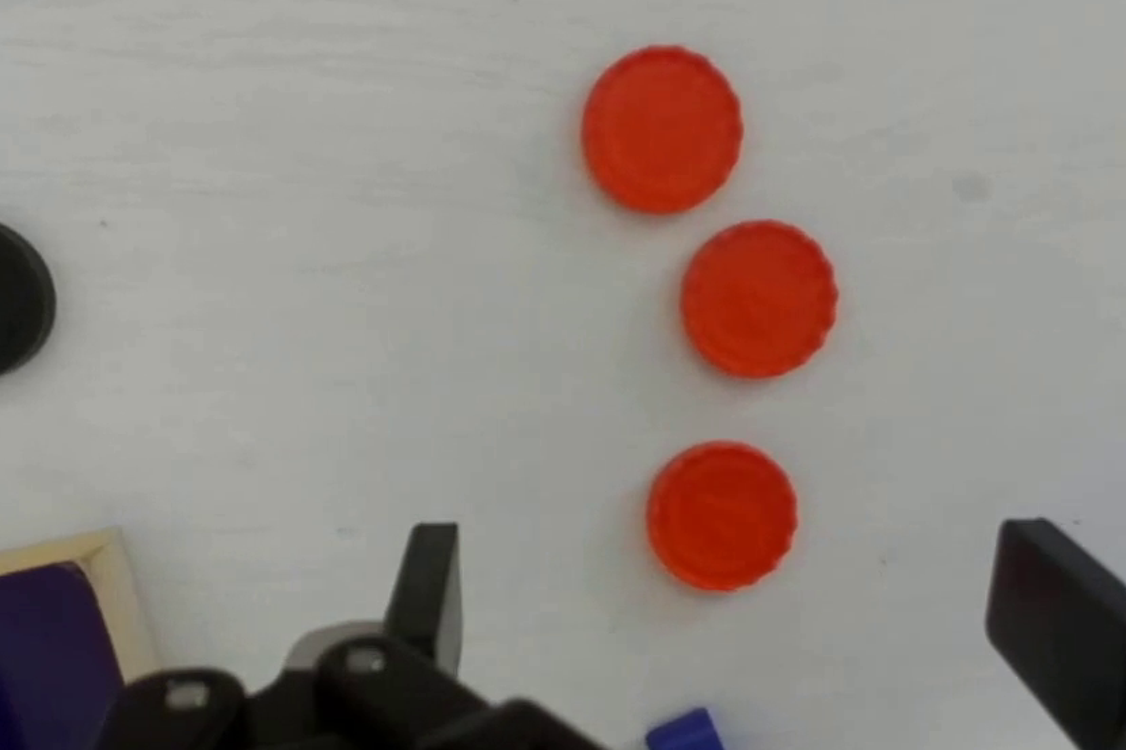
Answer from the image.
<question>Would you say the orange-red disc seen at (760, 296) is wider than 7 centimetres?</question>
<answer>No</answer>
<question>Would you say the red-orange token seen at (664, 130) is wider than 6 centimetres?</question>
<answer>No</answer>
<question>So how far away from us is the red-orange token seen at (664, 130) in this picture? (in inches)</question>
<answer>7.8 inches</answer>
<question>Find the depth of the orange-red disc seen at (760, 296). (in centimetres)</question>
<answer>20.4 centimetres</answer>
